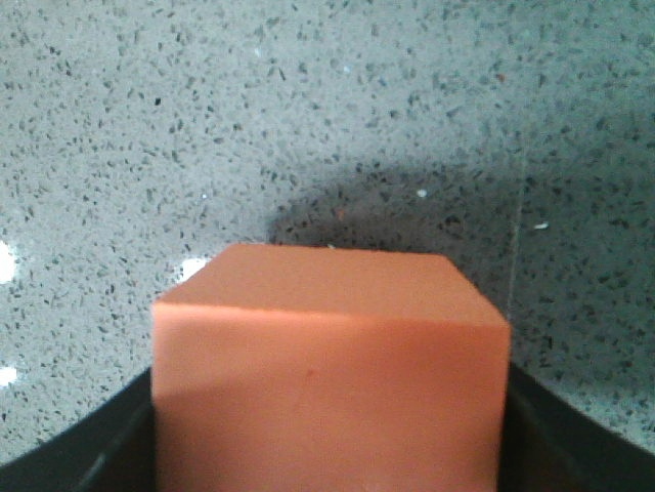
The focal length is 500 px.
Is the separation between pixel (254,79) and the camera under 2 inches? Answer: no
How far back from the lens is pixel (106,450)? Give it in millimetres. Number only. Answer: 72
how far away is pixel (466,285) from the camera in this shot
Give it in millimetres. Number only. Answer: 106
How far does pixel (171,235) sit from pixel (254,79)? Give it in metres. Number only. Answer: 0.055
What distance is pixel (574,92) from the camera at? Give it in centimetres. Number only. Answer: 13.2
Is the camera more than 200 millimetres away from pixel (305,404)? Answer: no
